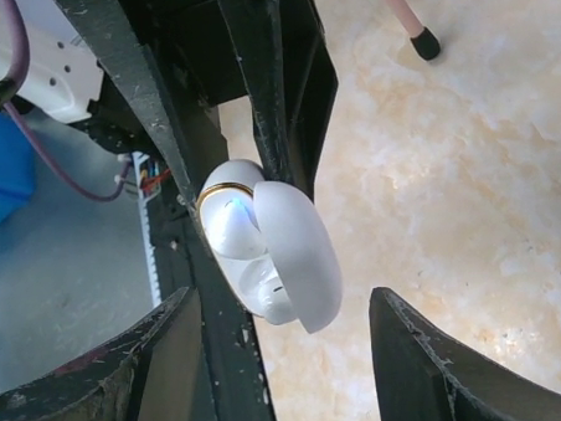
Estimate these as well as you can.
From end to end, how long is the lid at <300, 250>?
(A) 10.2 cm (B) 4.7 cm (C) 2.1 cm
(B) 4.7 cm
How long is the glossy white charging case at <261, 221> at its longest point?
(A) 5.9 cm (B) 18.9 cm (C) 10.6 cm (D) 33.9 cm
(A) 5.9 cm
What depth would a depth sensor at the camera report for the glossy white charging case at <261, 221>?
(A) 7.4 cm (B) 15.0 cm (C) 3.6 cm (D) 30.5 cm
(B) 15.0 cm
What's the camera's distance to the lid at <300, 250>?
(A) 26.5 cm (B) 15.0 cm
(B) 15.0 cm
